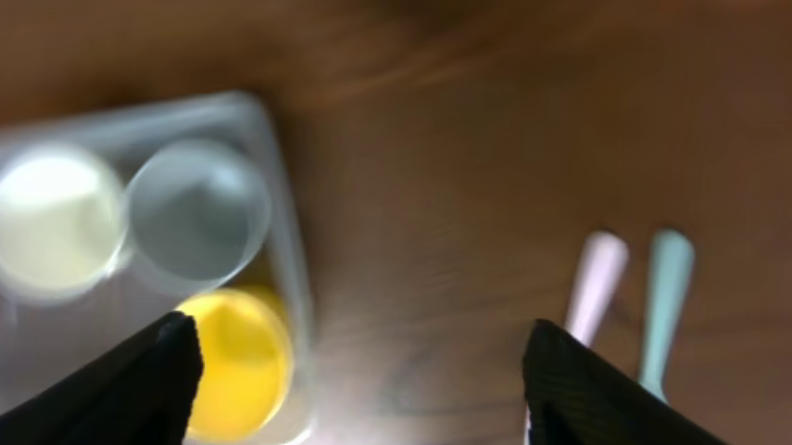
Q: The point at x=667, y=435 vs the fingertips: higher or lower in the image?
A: Lower
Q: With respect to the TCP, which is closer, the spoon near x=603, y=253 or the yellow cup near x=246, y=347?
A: The yellow cup
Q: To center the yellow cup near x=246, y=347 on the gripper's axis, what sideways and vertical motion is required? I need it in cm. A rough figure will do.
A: 7 cm left and 17 cm down
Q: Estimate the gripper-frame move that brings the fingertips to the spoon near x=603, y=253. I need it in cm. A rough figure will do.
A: 17 cm right, 12 cm down and 22 cm forward
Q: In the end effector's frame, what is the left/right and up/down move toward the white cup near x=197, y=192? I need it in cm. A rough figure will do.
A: 9 cm left and 6 cm down
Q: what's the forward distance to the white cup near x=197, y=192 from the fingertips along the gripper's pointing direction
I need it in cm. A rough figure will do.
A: Roughly 20 cm
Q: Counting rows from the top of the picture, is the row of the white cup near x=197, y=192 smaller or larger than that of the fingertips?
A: Smaller
